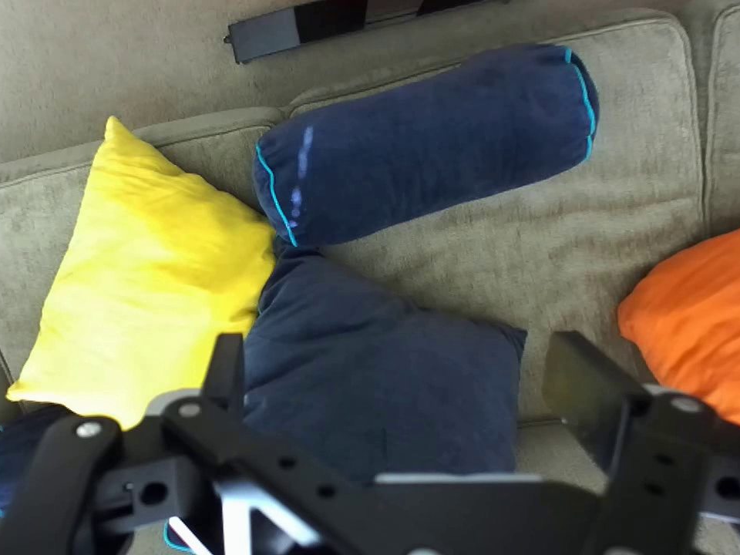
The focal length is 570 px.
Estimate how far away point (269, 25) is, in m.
1.13
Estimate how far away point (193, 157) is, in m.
0.84
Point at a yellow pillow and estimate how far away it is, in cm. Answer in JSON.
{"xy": [166, 267], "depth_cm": 73.6}
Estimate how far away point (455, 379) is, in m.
0.69
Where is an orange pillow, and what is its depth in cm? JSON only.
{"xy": [701, 311], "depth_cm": 72.4}
